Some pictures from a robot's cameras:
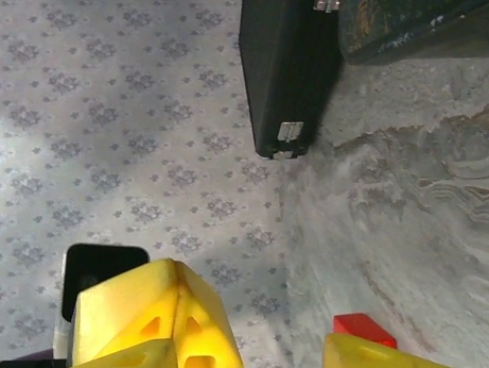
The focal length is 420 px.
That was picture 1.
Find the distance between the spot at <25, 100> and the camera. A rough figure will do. It's 71 centimeters away.
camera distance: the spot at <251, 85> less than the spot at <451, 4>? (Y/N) N
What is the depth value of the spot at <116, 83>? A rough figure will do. Estimated at 74 centimeters.
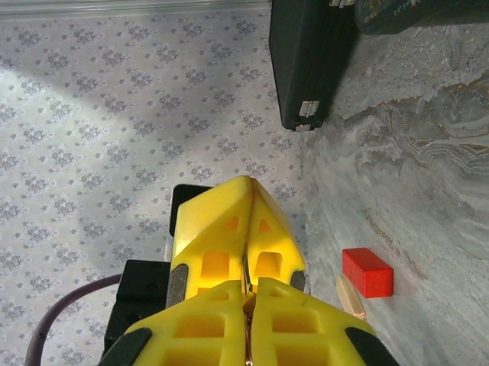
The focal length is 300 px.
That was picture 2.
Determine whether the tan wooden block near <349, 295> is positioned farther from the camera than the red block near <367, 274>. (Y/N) Y
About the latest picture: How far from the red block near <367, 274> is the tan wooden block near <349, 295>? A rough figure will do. ~11 centimeters
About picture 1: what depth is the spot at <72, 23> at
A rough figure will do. Roughly 74 centimeters.
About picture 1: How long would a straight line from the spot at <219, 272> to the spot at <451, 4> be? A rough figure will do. About 65 centimeters, straight-line.
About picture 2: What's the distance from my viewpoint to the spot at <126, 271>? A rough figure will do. Approximately 16 centimeters.
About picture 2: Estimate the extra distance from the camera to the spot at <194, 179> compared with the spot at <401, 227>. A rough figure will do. Around 44 centimeters deeper.
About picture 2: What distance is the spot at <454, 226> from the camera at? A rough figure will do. That's 20 centimeters.
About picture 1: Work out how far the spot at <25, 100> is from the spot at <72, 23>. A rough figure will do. ~16 centimeters
